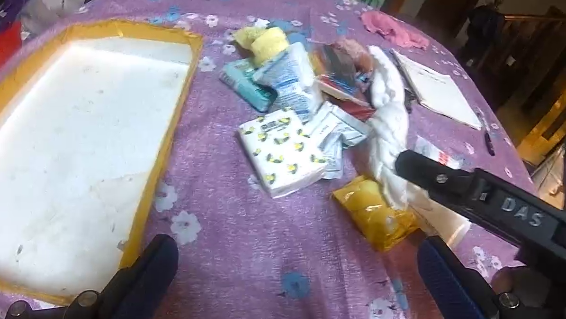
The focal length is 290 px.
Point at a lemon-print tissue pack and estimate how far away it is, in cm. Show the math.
Position in the image: (287, 163)
Opposite edges: (267, 115), (301, 188)
Apparent size = sqrt((301 - 267)^2 + (188 - 115)^2) = 81 px
Physical size ≈ 7.2 cm
Distance = focal length * physical size / apparent size = 290 * 7.2 / 81 = 25.8 cm
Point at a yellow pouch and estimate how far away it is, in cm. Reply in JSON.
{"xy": [385, 225], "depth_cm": 22.4}
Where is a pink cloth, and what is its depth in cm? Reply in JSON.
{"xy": [377, 22], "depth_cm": 66.4}
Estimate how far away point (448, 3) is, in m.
3.763
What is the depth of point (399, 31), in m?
0.663
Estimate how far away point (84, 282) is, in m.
0.131
